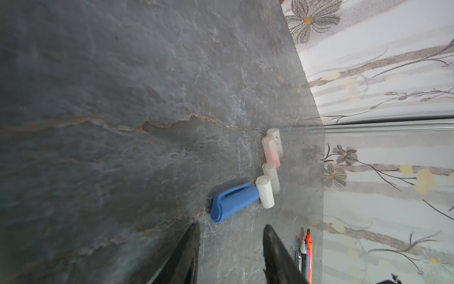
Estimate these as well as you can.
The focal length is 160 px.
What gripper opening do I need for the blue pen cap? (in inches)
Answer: about 0.7 inches
